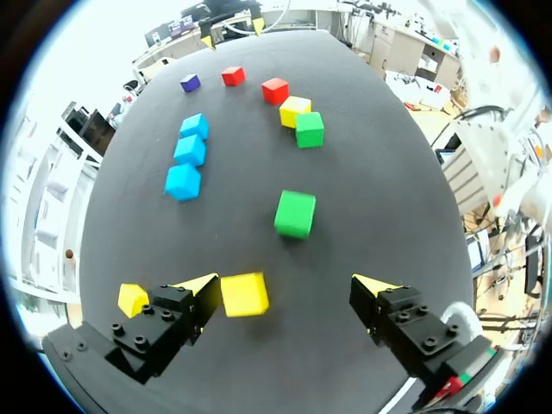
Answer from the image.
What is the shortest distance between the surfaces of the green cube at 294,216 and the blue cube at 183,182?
100 mm
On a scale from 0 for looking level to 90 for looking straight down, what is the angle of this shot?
67°
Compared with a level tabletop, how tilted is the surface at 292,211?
0°
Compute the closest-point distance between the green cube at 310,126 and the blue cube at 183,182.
119 mm
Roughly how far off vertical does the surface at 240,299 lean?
88°
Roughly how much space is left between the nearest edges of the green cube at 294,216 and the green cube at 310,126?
72 mm
